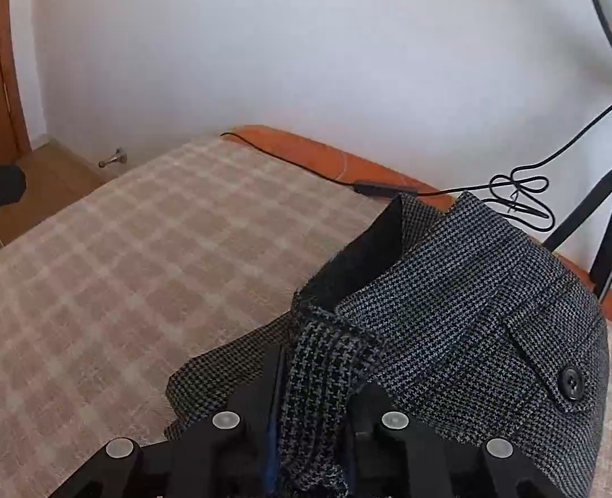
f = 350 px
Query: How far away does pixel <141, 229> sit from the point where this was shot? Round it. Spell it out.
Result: twenty-nine centimetres
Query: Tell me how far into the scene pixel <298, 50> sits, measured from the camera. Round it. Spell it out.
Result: forty-one centimetres
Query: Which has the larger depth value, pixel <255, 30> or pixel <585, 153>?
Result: pixel <255, 30>
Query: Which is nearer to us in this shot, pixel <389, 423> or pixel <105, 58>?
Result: pixel <389, 423>
